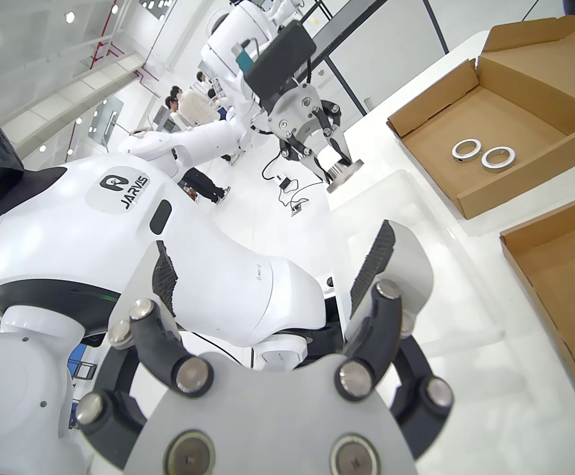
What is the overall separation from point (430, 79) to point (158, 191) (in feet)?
2.510

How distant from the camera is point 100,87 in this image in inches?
166.02

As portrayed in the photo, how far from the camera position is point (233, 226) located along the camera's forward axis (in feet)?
9.482

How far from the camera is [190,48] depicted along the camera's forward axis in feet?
14.904

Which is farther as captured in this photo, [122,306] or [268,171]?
[268,171]

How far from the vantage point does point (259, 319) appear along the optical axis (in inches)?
17.64

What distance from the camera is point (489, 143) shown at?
0.387 meters

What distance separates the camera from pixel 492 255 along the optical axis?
314 mm

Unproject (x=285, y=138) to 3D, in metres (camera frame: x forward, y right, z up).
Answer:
(0.285, 0.009, 0.122)

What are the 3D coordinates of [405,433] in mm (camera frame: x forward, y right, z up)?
(51, 33, -52)

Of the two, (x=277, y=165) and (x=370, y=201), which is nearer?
(x=370, y=201)

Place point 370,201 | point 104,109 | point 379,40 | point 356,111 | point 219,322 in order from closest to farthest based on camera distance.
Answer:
point 219,322 → point 370,201 → point 379,40 → point 356,111 → point 104,109

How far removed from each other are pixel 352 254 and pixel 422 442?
476mm

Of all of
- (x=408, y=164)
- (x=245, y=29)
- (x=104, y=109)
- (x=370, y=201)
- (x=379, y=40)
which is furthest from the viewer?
(x=104, y=109)

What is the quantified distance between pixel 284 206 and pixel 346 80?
52.93 inches

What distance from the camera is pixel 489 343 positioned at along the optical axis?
0.271m

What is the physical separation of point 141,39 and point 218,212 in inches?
178.02

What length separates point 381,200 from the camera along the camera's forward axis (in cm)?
45.6

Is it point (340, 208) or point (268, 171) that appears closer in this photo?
point (340, 208)

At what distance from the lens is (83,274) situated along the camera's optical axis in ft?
0.820

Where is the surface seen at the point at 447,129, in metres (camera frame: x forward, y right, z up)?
(0.470, 0.390, 0.233)

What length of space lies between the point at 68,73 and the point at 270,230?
5.554m

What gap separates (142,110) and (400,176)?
6.698 m
